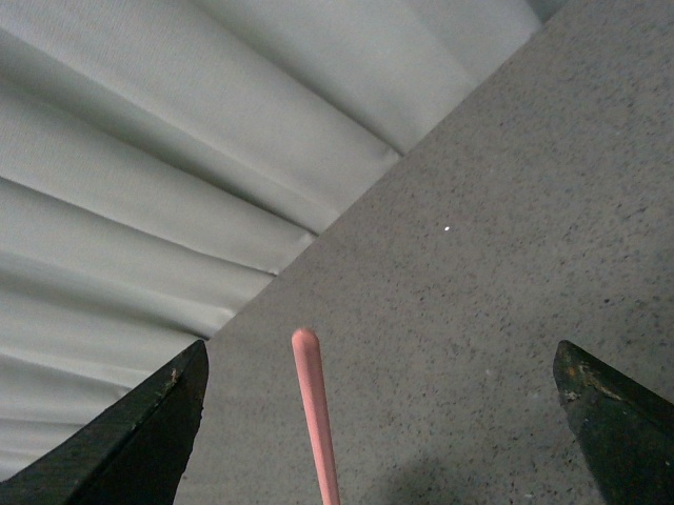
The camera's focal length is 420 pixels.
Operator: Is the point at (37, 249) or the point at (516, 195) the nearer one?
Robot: The point at (516, 195).
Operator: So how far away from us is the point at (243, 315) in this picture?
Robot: Roughly 0.573 m.
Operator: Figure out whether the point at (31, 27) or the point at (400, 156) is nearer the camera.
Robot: The point at (31, 27).
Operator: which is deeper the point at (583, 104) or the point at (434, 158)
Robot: The point at (434, 158).
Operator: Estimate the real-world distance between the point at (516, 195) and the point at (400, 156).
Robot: Roughly 0.160 m.
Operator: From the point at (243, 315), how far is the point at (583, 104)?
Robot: Roughly 0.452 m.
